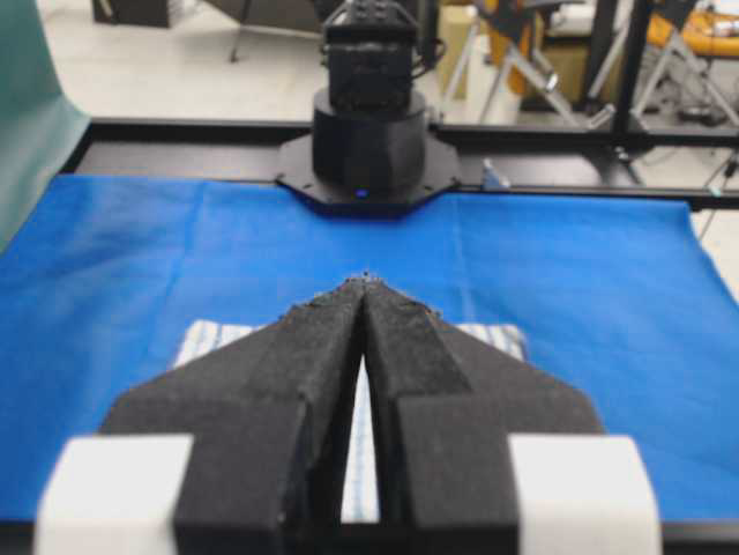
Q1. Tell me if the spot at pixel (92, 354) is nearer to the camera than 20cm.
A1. yep

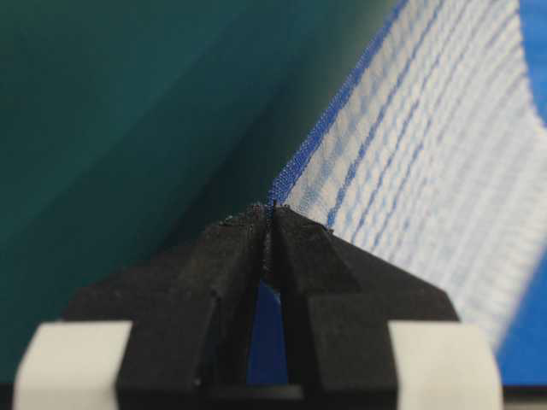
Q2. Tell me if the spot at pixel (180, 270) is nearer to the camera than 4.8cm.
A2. nope

